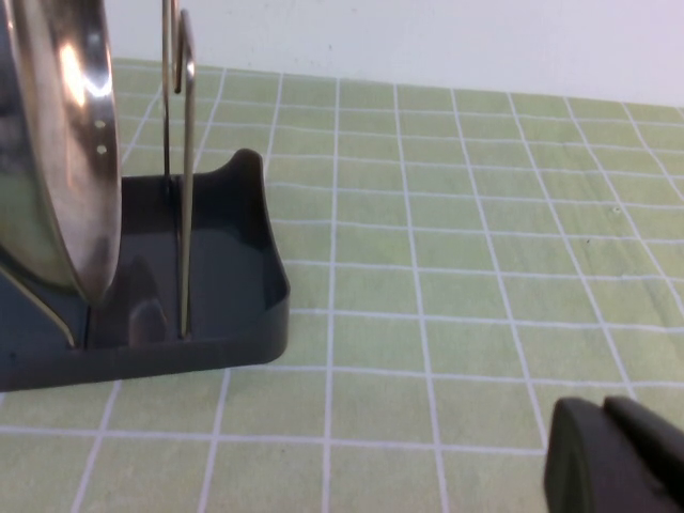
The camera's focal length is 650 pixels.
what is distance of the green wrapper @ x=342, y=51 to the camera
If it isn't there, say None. None
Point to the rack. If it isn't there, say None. x=215, y=310
